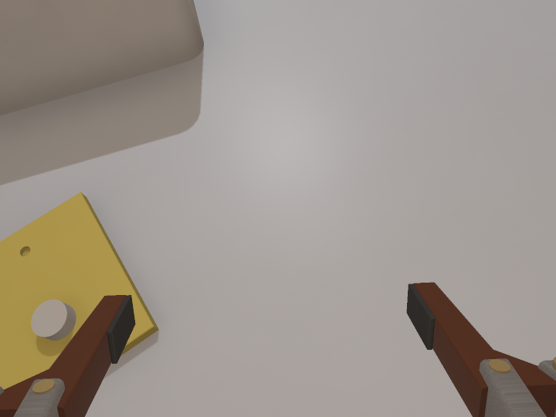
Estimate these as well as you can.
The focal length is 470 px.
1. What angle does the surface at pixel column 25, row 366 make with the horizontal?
around 0°
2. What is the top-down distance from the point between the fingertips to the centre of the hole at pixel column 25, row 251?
around 7.6 in
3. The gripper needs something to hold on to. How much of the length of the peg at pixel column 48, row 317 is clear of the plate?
around 0.4 in
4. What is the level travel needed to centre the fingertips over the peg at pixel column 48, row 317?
around 5.8 in
